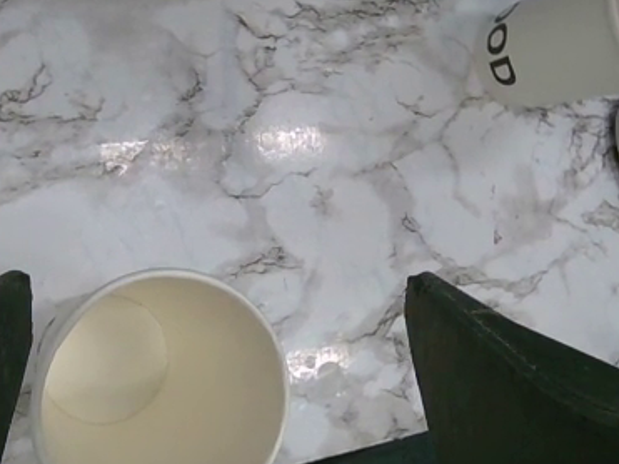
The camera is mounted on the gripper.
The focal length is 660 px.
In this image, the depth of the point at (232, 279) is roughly 34.4 cm.
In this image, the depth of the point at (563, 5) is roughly 36.1 cm.
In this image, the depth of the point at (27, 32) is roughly 29.7 cm.
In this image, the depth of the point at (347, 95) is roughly 38.4 cm.
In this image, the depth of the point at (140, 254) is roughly 32.1 cm.
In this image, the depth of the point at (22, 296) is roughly 13.7 cm.
